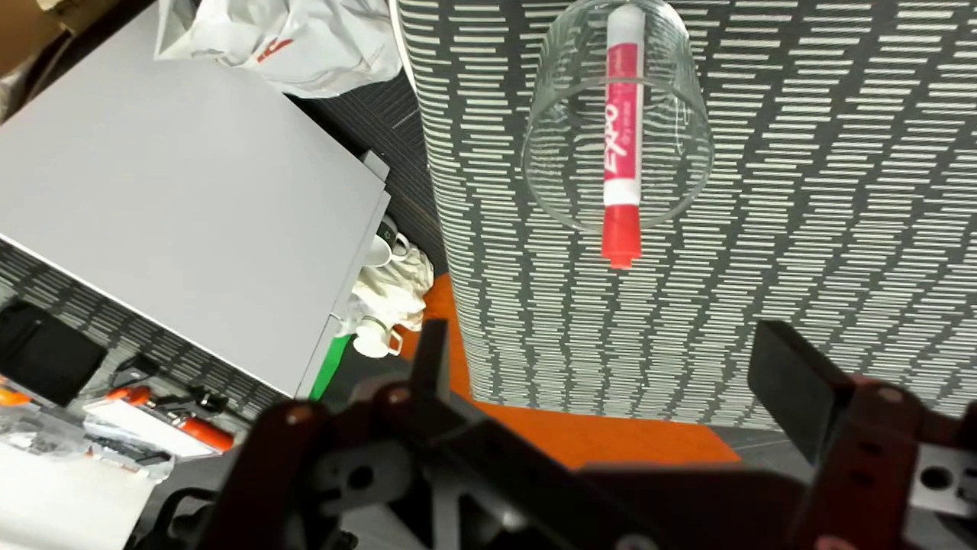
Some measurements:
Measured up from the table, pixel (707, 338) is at 0.000m.
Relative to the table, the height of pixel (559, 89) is 0.019m.
